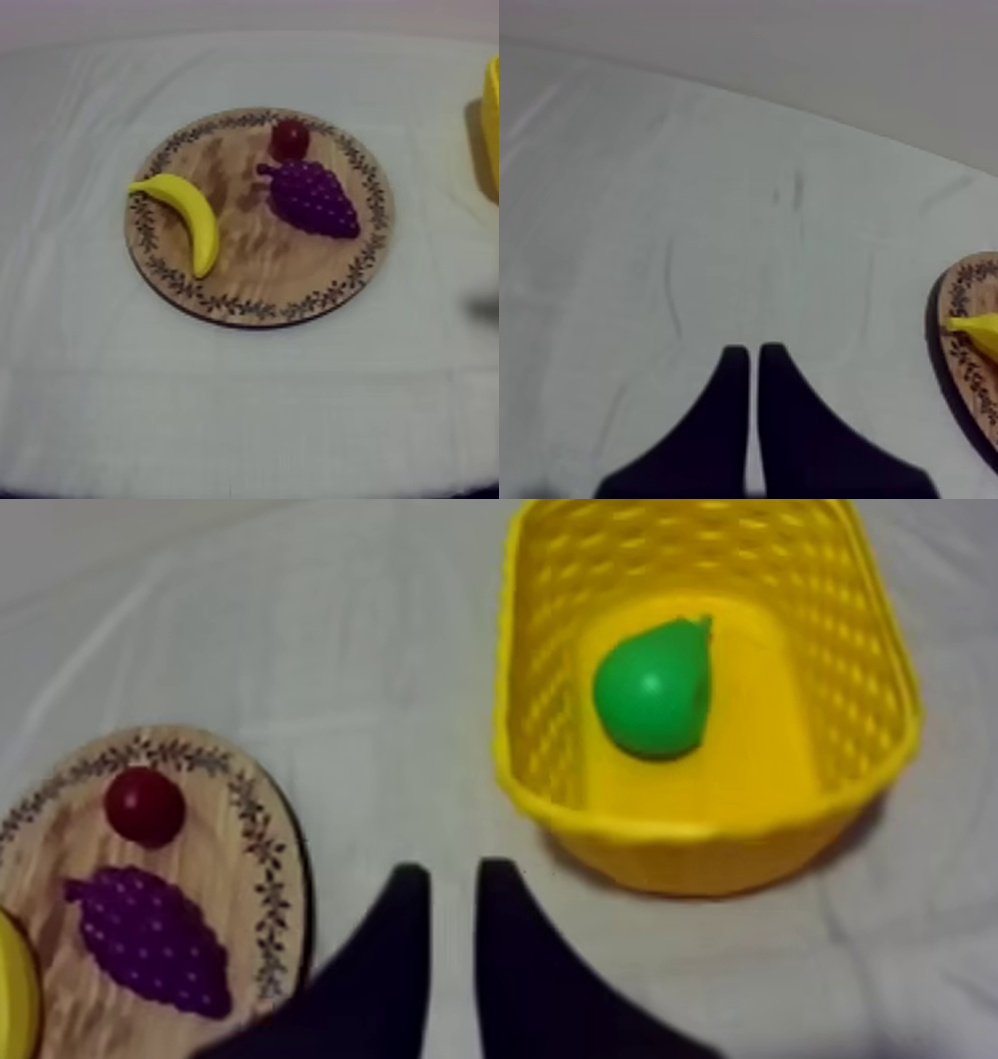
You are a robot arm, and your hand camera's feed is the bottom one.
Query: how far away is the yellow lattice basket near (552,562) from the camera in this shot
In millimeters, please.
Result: 418
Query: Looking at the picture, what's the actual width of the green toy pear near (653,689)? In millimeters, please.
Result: 63
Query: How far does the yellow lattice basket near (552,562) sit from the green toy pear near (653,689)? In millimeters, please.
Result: 94
